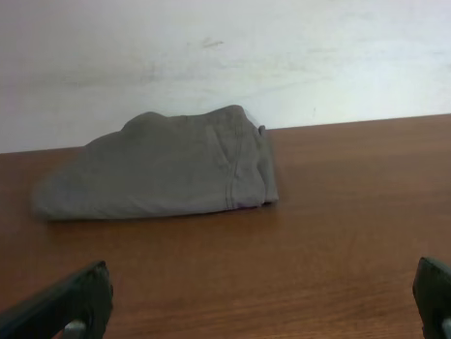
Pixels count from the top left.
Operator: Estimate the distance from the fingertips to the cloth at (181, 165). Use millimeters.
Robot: 388
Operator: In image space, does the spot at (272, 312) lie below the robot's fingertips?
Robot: yes
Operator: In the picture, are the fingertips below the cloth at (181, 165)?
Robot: yes
